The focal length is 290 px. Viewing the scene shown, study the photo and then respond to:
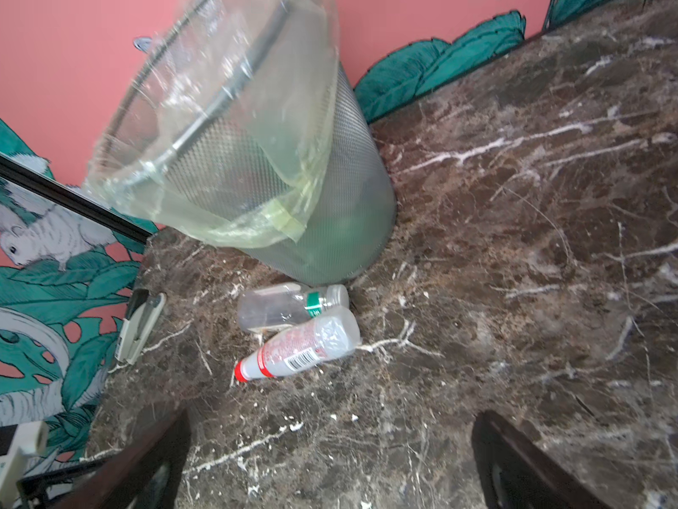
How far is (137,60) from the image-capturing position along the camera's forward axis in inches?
18.61

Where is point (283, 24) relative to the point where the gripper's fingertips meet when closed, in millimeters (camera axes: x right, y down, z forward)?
(-31, -190, 92)

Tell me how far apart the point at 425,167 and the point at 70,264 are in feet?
2.76

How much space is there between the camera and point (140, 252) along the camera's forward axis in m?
0.84

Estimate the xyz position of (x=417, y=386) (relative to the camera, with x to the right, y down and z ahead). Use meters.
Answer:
(0.087, 0.139, 0.318)

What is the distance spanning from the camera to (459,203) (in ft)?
1.26

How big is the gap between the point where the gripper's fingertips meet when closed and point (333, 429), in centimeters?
29.0

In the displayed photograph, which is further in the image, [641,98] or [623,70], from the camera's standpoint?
[623,70]

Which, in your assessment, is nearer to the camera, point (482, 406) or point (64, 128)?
point (482, 406)

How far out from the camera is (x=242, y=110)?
0.18 metres

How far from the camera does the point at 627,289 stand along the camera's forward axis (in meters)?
0.27

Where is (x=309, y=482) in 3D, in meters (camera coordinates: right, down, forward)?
(-0.035, 0.254, 0.330)

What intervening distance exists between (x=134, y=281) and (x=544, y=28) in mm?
1049

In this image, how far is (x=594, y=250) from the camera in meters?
0.29

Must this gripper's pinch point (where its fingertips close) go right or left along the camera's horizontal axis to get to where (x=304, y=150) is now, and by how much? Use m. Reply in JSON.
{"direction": "left", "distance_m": 0.023}

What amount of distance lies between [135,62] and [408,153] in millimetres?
475

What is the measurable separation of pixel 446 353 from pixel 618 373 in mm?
138

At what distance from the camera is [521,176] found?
0.36 metres

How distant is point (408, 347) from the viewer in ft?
1.12

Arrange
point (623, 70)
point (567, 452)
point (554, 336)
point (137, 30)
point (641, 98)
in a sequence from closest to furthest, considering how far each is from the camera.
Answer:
point (567, 452), point (554, 336), point (641, 98), point (623, 70), point (137, 30)

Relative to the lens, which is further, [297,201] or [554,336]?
[554,336]

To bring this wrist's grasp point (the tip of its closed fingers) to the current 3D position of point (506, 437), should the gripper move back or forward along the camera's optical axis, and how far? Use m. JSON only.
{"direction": "back", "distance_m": 0.019}

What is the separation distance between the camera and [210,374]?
479 millimetres

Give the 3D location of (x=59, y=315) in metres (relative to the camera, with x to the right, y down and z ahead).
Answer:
(-0.651, 0.133, 0.632)

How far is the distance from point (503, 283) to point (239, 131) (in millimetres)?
299

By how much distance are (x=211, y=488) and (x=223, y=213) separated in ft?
1.26

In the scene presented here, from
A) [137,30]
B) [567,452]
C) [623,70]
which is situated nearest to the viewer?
[567,452]
